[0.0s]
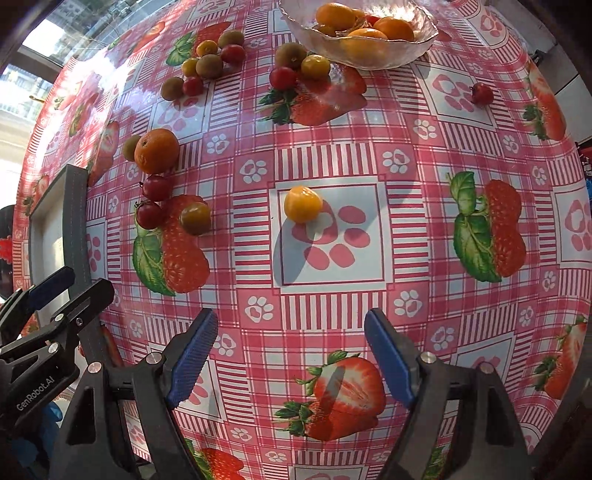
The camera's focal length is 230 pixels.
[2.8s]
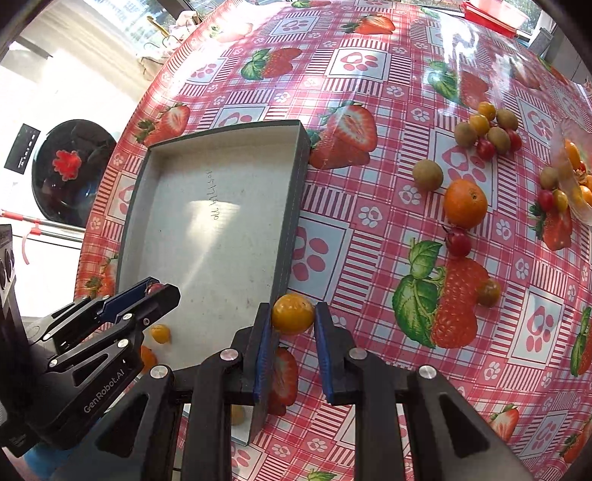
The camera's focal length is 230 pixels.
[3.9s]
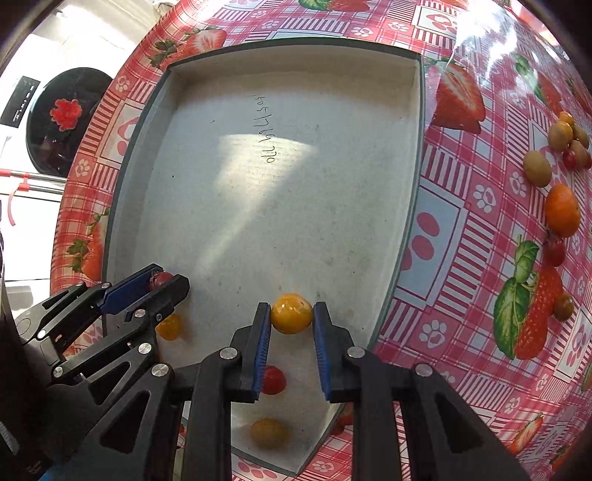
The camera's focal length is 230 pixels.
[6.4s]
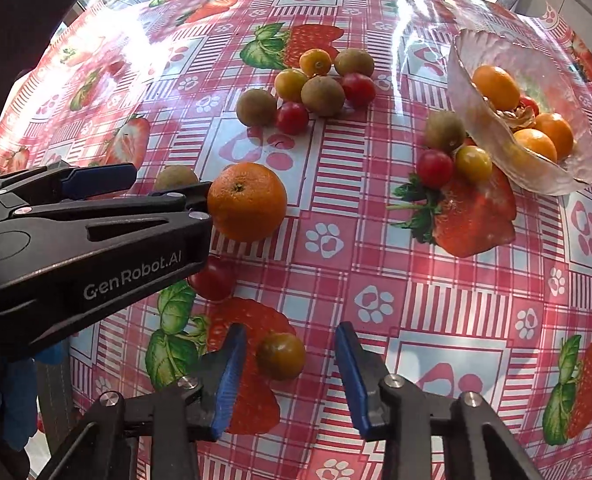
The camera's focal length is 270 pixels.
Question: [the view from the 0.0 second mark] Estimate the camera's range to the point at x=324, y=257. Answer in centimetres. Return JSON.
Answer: {"estimate_cm": 14.1}

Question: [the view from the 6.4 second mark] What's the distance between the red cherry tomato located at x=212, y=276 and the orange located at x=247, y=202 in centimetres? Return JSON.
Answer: {"estimate_cm": 3.9}

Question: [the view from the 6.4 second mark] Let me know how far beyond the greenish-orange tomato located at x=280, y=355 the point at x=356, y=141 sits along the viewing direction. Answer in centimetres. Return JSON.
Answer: {"estimate_cm": 4.4}

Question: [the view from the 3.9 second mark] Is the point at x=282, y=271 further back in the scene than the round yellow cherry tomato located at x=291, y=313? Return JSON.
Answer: {"estimate": true}

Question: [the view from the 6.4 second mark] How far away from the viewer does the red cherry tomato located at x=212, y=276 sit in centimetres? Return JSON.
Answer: {"estimate_cm": 12.3}

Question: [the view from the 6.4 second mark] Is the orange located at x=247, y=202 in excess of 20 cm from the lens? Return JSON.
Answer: {"estimate": false}

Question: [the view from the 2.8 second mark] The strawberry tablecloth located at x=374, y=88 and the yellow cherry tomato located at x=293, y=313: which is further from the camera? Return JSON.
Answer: {"estimate": "strawberry tablecloth"}

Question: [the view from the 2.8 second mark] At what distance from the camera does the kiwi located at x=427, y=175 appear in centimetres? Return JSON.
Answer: {"estimate_cm": 15.8}

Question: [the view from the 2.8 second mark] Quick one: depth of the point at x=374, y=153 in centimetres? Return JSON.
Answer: {"estimate_cm": 19.6}

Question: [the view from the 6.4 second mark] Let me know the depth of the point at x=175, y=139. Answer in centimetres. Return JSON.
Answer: {"estimate_cm": 17.3}

